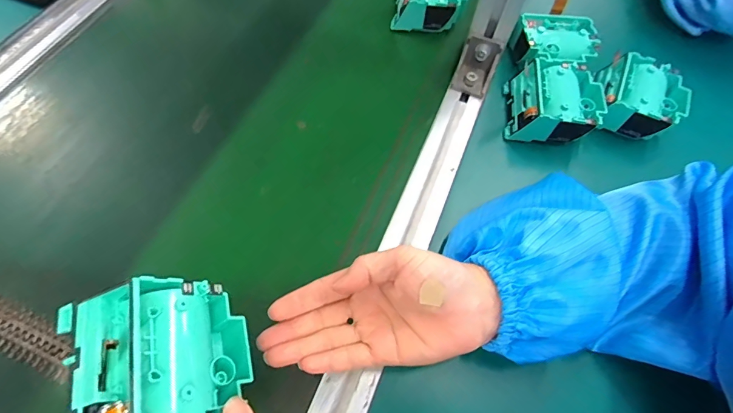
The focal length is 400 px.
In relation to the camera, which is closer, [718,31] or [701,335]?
[701,335]

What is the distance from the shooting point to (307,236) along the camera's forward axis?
339 mm

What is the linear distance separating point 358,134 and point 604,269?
0.794 feet

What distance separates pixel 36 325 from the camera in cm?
29.3

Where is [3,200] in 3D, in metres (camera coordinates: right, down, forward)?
(-0.331, -0.006, 0.364)

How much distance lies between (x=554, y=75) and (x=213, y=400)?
37.8 centimetres

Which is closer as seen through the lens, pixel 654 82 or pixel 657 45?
pixel 654 82

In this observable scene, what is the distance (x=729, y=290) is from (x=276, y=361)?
0.275 metres

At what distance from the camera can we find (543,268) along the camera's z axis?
0.805 feet

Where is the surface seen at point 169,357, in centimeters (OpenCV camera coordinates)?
(-9.5, 7.3, 19.3)

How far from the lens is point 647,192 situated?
281 millimetres

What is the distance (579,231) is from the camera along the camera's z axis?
25.0 centimetres

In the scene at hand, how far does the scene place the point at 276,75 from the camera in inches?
18.13

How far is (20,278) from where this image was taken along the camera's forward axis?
31.5 cm

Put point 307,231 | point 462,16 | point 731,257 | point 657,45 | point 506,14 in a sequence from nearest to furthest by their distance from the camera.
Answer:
1. point 731,257
2. point 307,231
3. point 506,14
4. point 462,16
5. point 657,45

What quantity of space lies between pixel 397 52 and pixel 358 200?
0.206m

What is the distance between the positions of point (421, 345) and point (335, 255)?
11.1 centimetres

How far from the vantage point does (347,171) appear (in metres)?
0.367

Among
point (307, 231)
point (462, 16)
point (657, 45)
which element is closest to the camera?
point (307, 231)

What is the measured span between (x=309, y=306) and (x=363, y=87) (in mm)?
263

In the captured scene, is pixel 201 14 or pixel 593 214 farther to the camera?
pixel 201 14

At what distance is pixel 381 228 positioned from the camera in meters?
0.336

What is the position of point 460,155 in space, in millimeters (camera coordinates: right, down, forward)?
(88, -48, 375)
